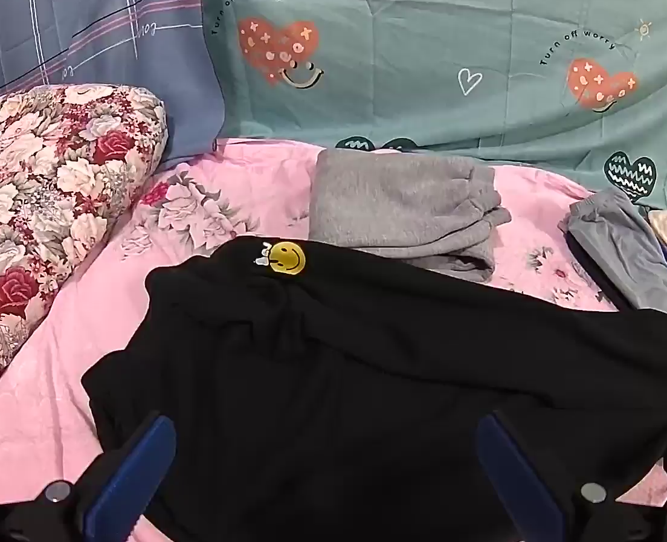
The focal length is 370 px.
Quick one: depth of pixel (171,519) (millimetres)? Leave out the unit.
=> 207
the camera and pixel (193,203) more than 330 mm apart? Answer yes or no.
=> yes
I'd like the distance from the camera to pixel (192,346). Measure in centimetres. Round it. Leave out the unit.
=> 32
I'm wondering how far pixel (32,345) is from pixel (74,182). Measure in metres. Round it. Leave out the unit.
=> 0.24
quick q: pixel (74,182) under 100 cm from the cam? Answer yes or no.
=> yes
